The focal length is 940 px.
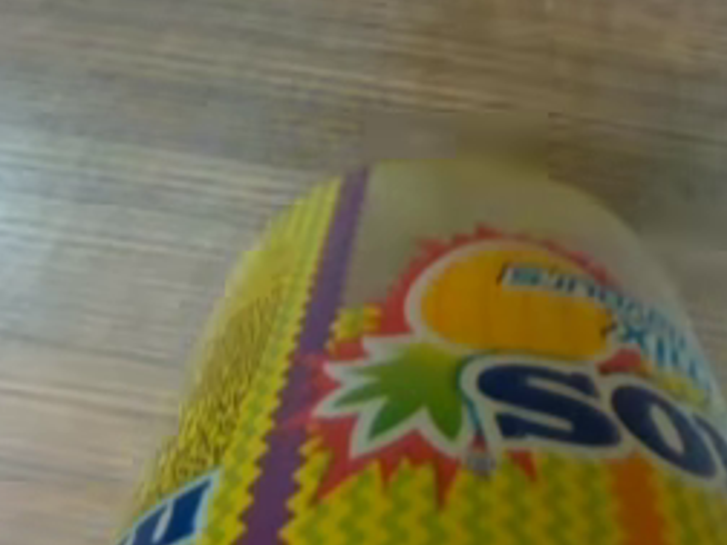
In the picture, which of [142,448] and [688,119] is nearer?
[688,119]

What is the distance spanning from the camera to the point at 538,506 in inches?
2.39

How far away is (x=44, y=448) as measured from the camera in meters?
0.20

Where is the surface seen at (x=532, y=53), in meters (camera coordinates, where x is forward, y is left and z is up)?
(0.133, -0.025, 0.032)

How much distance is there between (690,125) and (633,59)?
0.01m

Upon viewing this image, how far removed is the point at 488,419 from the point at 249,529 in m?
0.02

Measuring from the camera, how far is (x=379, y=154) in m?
0.15

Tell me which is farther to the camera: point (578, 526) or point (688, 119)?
point (688, 119)

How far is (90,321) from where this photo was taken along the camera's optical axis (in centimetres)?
17.6

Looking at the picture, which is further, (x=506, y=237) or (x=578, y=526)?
(x=506, y=237)

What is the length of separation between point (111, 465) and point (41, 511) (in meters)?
0.03

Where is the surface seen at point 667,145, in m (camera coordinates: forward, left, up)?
(0.137, -0.046, 0.019)

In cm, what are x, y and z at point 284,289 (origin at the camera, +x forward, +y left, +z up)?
(9.4, 0.8, -0.2)

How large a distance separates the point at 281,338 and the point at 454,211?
2.6 centimetres

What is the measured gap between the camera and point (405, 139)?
0.14 metres

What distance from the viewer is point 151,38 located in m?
0.14

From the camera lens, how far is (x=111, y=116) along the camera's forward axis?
15.1cm

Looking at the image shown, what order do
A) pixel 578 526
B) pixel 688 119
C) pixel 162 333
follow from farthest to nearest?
pixel 162 333, pixel 688 119, pixel 578 526

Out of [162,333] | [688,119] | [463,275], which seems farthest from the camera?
[162,333]

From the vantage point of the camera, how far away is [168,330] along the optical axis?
0.572ft

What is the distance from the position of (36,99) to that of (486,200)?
8.3 cm

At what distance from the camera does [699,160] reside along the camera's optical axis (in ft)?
0.45

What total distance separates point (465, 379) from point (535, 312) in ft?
0.04
